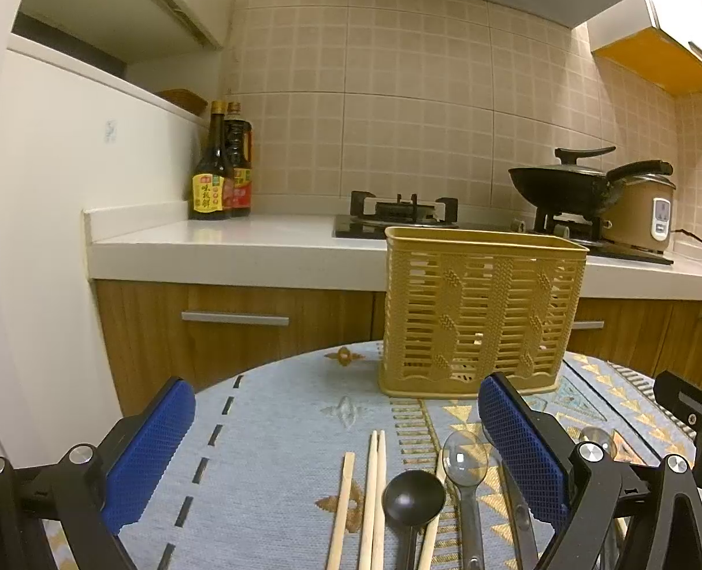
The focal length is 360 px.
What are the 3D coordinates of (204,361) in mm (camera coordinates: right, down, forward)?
(-199, 105, 448)

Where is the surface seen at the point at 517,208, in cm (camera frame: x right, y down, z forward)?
(51.6, -23.4, 99.1)

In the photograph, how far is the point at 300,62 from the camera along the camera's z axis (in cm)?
86.2

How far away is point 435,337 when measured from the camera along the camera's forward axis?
11.57 inches

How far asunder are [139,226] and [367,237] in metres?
0.382

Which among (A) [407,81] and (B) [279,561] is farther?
(A) [407,81]

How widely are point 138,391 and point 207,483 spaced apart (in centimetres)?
35.4

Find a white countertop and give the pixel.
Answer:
[245,243]

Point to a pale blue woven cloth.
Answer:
[274,475]

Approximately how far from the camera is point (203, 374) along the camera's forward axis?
1.490 ft

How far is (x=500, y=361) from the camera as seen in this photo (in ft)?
0.970

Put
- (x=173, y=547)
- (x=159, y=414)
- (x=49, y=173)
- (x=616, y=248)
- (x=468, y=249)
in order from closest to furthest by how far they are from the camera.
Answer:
(x=159, y=414), (x=173, y=547), (x=468, y=249), (x=49, y=173), (x=616, y=248)

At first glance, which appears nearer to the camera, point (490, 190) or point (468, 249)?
point (468, 249)

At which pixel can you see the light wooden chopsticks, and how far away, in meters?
[368, 525], 0.173 meters

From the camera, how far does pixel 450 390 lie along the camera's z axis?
30.6cm

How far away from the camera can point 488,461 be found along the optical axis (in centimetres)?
22.5

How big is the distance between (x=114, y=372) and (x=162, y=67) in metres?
0.892

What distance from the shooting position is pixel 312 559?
14.9 centimetres

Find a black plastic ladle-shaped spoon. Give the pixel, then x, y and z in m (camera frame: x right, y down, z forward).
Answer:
(412, 499), at (0.037, 0.127, 0.182)

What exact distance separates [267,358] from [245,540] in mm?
301

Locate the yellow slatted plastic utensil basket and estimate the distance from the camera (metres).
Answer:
(482, 314), 0.285 metres

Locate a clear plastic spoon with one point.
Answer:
(464,466)

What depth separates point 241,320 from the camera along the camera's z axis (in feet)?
1.398
